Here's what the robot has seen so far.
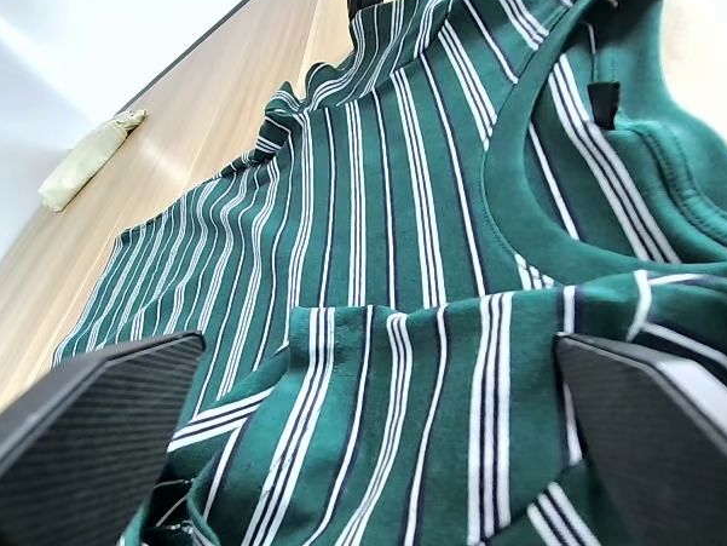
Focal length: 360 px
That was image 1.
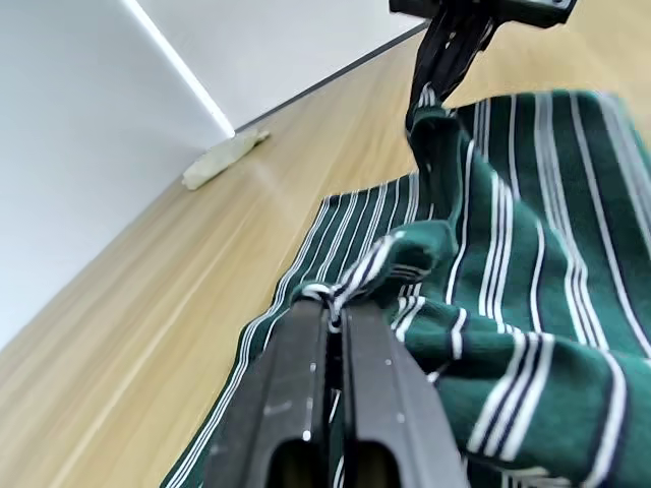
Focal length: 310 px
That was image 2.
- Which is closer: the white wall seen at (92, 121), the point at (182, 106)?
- Of the white wall seen at (92, 121) and the point at (182, 106), nearest the camera position is the white wall seen at (92, 121).
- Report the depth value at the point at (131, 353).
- The camera is separated from the point at (131, 353) by 12.5 in.
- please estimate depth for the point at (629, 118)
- Measured from the camera, the point at (629, 118) is 5.7 in away.
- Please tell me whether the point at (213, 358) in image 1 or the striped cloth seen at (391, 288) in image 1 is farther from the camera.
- Depth comparison of the point at (213, 358) in image 1 and the striped cloth seen at (391, 288) in image 1: the farther is the point at (213, 358) in image 1.
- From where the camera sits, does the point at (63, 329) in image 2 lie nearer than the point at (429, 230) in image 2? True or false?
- False
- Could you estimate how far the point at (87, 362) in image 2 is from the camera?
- The camera is separated from the point at (87, 362) in image 2 by 13.8 in.
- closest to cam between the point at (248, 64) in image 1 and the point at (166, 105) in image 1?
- For the point at (248, 64) in image 1 versus the point at (166, 105) in image 1, closer to the camera is the point at (248, 64) in image 1.
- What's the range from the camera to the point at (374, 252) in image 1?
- The point at (374, 252) in image 1 has a depth from the camera of 7.0 in.
